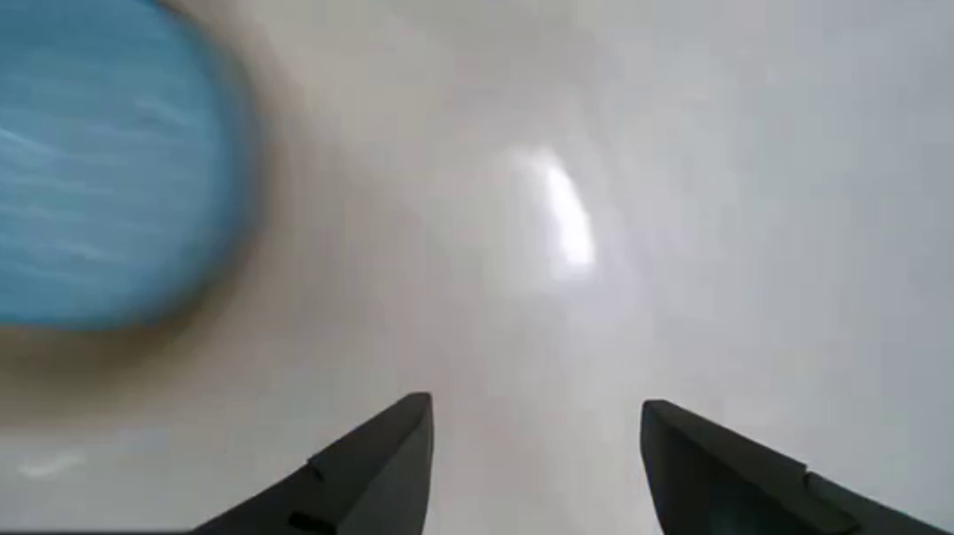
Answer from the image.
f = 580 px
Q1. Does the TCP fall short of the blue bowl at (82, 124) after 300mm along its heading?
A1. no

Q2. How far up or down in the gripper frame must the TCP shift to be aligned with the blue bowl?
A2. Aligning the fingers with the blue bowl, as seen in the wrist camera, takes a vertical move of 48mm up.

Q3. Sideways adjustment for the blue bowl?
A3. The side offset from the fingertips to the blue bowl works out to 223mm to the left.

